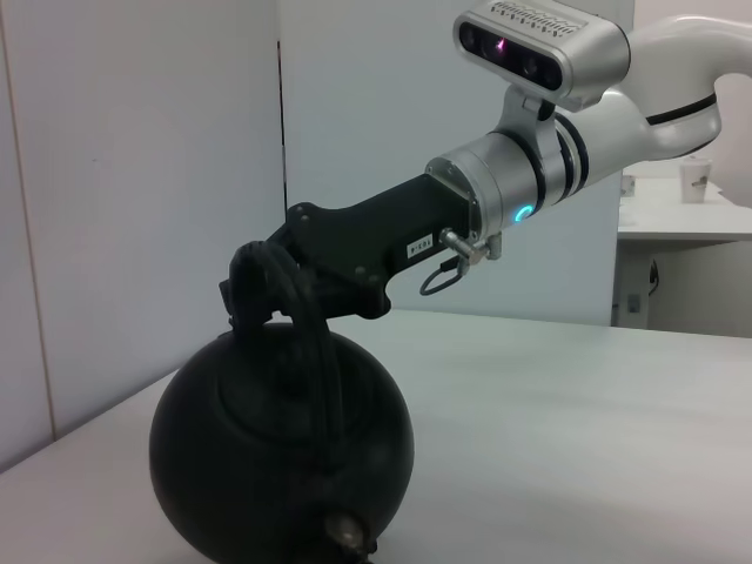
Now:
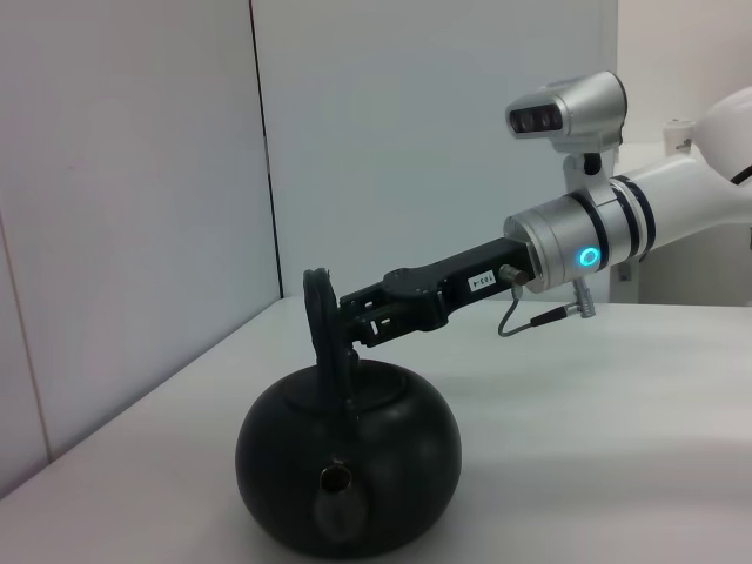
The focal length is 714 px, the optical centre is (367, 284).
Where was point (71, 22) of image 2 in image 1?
[103, 23]
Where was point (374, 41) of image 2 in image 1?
[393, 59]
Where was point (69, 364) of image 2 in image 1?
[78, 348]
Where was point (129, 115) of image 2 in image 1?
[153, 115]
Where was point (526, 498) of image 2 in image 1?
[508, 501]
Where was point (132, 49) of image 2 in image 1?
[159, 52]
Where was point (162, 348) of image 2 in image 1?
[169, 341]
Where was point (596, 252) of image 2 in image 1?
moved
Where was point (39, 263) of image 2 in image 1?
[56, 249]
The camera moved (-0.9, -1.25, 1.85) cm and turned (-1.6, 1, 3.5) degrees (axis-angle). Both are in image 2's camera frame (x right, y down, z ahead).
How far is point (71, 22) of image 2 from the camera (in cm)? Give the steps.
In image 1: (103, 23)
Lens distortion: small
Without the rotation = (103, 23) rotated by (1.6, -1, -3.5) degrees = (70, 16)
Parallax in y = 16 - 22 = -6 px, too small to triangulate
Estimated depth ≈ 56.2 cm
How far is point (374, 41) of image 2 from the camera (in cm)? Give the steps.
In image 1: (393, 59)
Lens distortion: small
Without the rotation = (393, 59) rotated by (1.6, -1, -3.5) degrees = (366, 36)
Parallax in x = 366 - 374 = -8 px, too small to triangulate
Estimated depth ≈ 80.0 cm
